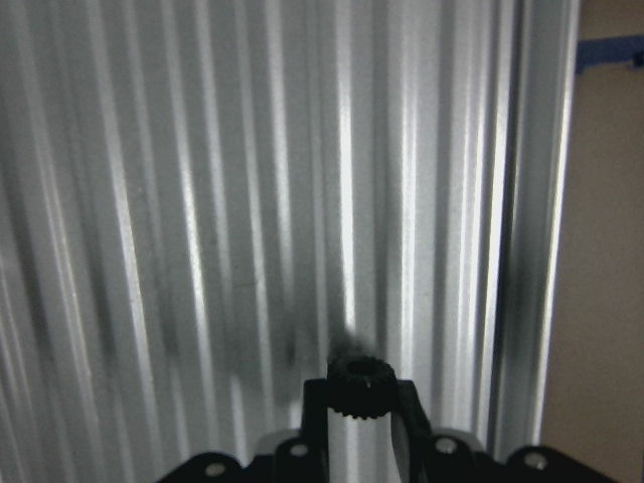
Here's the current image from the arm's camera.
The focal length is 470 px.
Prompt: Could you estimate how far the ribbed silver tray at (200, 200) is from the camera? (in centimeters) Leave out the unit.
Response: 14

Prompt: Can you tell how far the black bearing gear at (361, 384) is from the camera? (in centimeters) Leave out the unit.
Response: 14

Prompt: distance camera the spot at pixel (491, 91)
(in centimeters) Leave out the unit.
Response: 14

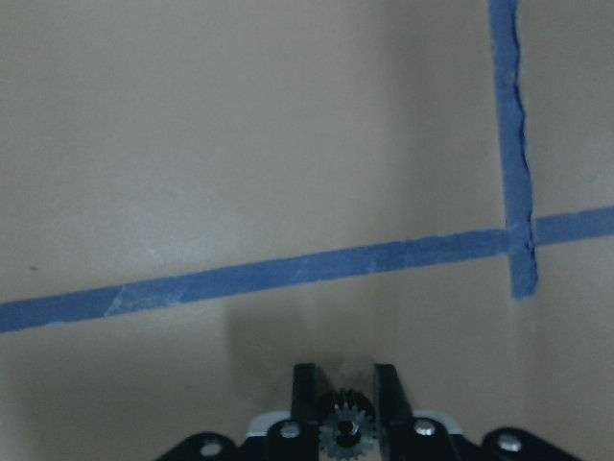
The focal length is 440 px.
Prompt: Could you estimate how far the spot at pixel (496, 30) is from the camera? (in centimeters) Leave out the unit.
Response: 14

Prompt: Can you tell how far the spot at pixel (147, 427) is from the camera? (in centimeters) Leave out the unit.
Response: 16

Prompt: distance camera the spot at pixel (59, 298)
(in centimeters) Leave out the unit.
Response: 15

